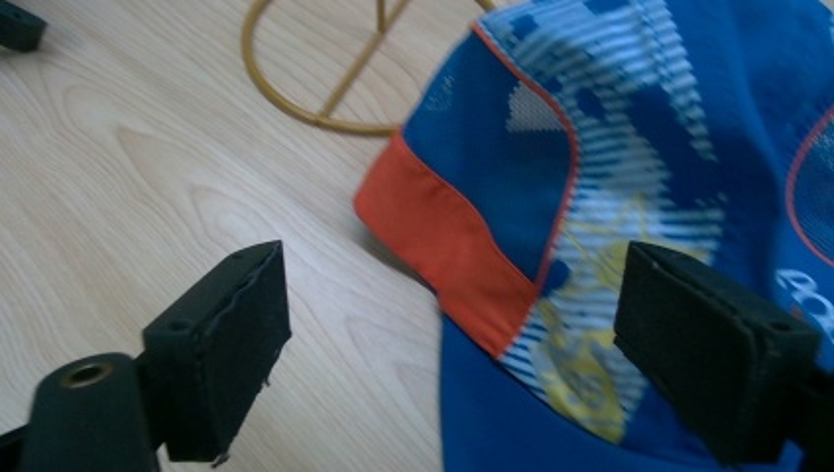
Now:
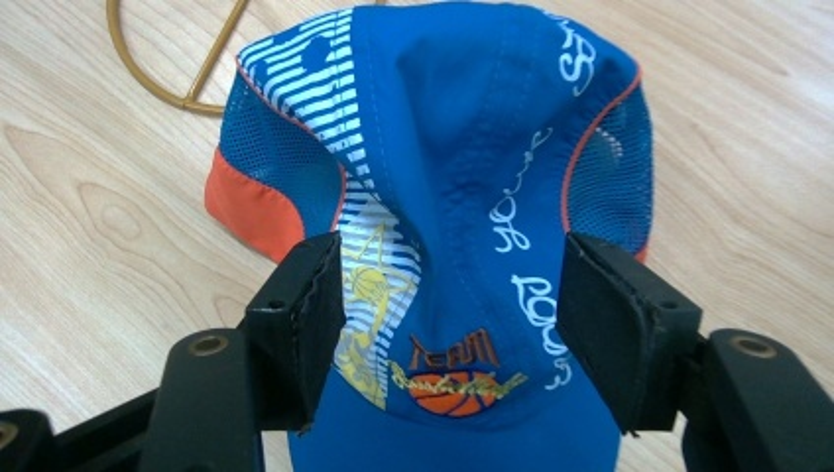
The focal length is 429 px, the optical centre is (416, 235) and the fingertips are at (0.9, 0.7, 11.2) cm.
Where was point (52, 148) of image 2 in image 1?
[166, 152]
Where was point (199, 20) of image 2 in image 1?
[330, 53]
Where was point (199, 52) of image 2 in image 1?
[330, 79]
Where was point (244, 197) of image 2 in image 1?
[413, 194]
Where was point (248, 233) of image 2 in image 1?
[402, 240]
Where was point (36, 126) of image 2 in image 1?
[152, 131]
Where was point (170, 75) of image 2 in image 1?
[300, 96]
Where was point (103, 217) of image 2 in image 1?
[216, 223]
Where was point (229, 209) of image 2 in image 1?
[386, 210]
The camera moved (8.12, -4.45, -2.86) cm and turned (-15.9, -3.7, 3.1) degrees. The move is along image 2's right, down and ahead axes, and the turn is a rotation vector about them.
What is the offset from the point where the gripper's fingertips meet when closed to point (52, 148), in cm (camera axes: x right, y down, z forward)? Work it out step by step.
Same point in image 1: (166, 152)
Lens distortion: small
With the camera's turn undone = (166, 152) rotated by (15.9, 3.7, -3.1) degrees = (173, 38)
Shift in x = 173 - 52 = 121 px
Pixels from centre = 173 - 416 = -243 px
Depth = (focal length * move right - pixels from centre * move ahead) / shift = (429 * 8.12 - (-243) * (-2.86)) / 121 = (3483.48 - 694.98) / 121 = 2788.5 / 121 = 23.0 cm
Right of the camera ~ -19.7 cm
Down from the camera ~ -4.7 cm
Offset = (right, down, depth) - fingertips = (-19.7, -4.7, 23.0) - (0.9, 0.7, 11.2) = (-20.6, -5.4, 11.8) cm
Is that point where the fingertips would close? no
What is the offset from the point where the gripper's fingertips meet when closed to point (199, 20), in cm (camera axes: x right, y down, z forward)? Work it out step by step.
Same point in image 1: (330, 53)
Lens distortion: small
With the camera's turn undone = (330, 53) rotated by (15.9, 3.7, -3.1) degrees = (331, -102)
Shift in x = 331 - 199 = 132 px
Pixels from centre = 331 - 416 = -85 px
Depth = (focal length * move right - pixels from centre * move ahead) / shift = (429 * 8.12 - (-85) * (-2.86)) / 132 = (3483.48 - 243.1) / 132 = 3240.38 / 132 = 24.5 cm
Right of the camera ~ -12.5 cm
Down from the camera ~ -12.4 cm
Offset = (right, down, depth) - fingertips = (-12.5, -12.4, 24.5) - (0.9, 0.7, 11.2) = (-13.4, -13.1, 13.3) cm
Is that point where the fingertips would close? no
